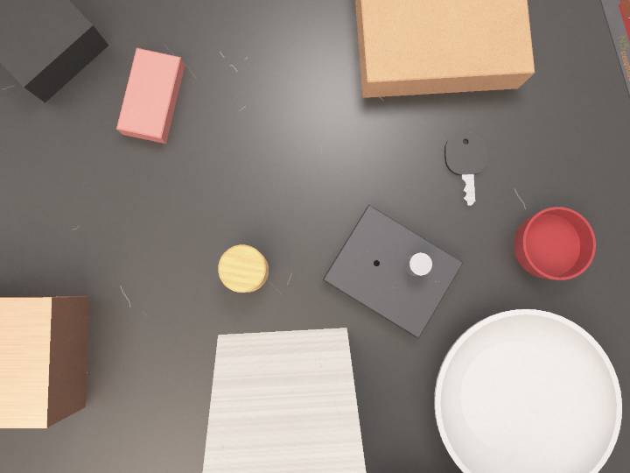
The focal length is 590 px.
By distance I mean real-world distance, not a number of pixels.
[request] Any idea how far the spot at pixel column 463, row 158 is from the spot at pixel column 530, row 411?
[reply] 16.9 centimeters
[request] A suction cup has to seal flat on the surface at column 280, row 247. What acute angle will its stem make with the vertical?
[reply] 0 degrees
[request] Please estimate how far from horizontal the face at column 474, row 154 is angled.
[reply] 0 degrees
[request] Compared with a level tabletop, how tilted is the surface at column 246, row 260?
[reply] 0 degrees
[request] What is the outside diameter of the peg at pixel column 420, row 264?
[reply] 1.4 centimeters
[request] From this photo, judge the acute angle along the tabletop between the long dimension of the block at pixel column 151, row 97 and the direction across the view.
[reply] 78 degrees
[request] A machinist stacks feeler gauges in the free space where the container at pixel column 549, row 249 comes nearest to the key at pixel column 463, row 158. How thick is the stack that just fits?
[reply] 3.4 centimeters
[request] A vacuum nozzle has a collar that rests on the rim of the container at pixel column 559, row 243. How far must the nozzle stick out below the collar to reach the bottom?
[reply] 1.5 centimeters
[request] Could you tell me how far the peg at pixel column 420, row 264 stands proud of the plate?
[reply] 1.7 centimeters
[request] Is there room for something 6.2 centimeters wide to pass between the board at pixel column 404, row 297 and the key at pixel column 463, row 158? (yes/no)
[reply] No
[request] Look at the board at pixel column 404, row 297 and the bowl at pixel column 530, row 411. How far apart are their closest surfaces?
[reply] 2.0 centimeters
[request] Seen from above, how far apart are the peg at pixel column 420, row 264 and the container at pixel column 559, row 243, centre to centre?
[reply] 9.1 centimeters
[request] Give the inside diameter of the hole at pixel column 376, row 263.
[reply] 0.4 centimeters
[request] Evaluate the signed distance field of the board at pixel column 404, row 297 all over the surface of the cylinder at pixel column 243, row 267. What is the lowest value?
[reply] 3.6 centimeters
